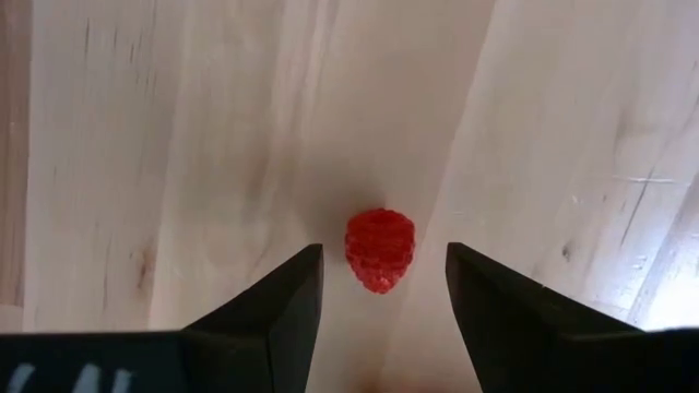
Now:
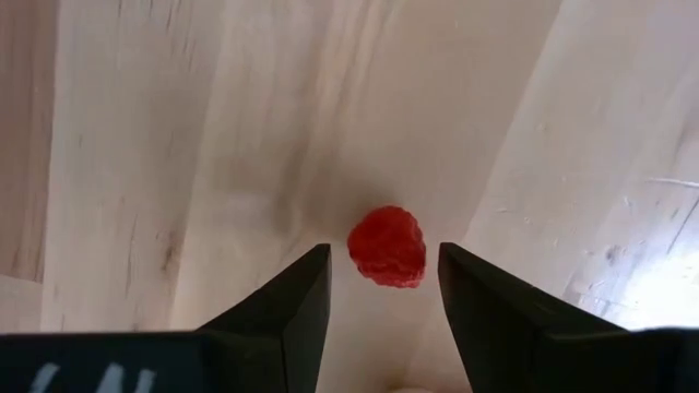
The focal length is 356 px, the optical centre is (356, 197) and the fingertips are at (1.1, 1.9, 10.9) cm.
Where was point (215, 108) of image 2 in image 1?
[180, 130]
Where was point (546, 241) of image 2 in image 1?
[502, 241]
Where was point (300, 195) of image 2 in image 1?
[265, 207]
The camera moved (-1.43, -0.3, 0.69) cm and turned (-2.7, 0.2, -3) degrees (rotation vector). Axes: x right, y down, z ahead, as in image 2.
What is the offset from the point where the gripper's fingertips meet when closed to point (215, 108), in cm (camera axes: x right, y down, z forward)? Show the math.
Match in image 1: (180, 130)
Lens distortion: small
Corrected for the turn = (180, 130) rotated by (2.7, -0.2, 3) degrees = (181, 103)
Shift in x = 181 − 215 = -34 px
Pixels from centre = 181 − 356 = -175 px
Depth = (focal length × move right − pixels from centre × move ahead) ÷ shift = (356 × (-1.43) − (-175) × 0.69) ÷ (-34) = (-509.08 − (-120.75)) ÷ (-34) = -388.33 ÷ (-34) = 11.4 cm
Right of the camera = (x − centre x) × depth ÷ focal length = (215 − 356) × 11.4 ÷ 356 = -4.5 cm
Down from the camera = (y − centre y) × depth ÷ focal length = (108 − 197) × 11.4 ÷ 356 = -2.9 cm
Offset = (right, down, depth) − fingertips = (-4.5, -2.9, 11.4) − (1.1, 1.9, 10.9) = (-5.6, -4.8, 0.5) cm
If I closed now, would that point be between the fingertips? no
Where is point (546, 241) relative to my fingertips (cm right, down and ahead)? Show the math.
Match in image 1: (502, 241)
Lens distortion: small
Corrected for the turn = (502, 241) rotated by (2.7, -0.2, 3) degrees = (498, 231)
Shift in x = 498 − 546 = -48 px
Pixels from centre = 498 − 356 = 142 px
Depth = (focal length × move right − pixels from centre × move ahead) ÷ shift = (356 × (-1.43) − 142 × 0.69) ÷ (-48) = (-509.08 − 97.98) ÷ (-48) = -607.06 ÷ (-48) = 12.6 cm
Right of the camera = (x − centre x) × depth ÷ focal length = (546 − 356) × 12.6 ÷ 356 = 6.7 cm
Down from the camera = (y − centre y) × depth ÷ focal length = (241 − 197) × 12.6 ÷ 356 = 1.6 cm
Offset = (right, down, depth) − fingertips = (6.7, 1.6, 12.6) − (1.1, 1.9, 10.9) = (5.6, -0.3, 1.7) cm
If I closed now, would that point be between the fingertips? no
